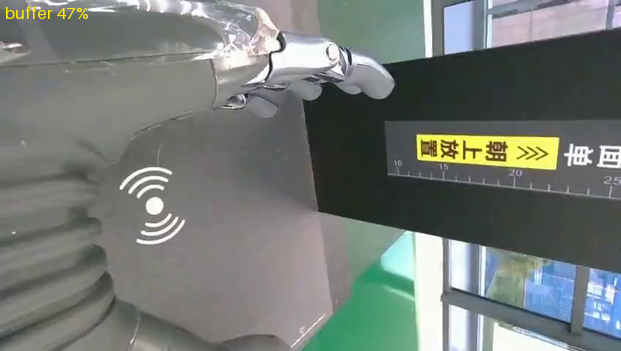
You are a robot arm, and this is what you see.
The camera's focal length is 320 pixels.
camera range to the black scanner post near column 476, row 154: 209 mm
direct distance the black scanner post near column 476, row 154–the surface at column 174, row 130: 203 mm
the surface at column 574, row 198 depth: 181 mm
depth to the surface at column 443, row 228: 240 mm
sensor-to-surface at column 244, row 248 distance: 261 mm
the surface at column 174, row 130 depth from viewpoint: 208 mm
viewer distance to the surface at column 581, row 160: 173 mm
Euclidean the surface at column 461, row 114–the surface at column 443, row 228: 88 mm
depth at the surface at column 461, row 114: 208 mm
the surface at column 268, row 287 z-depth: 287 mm
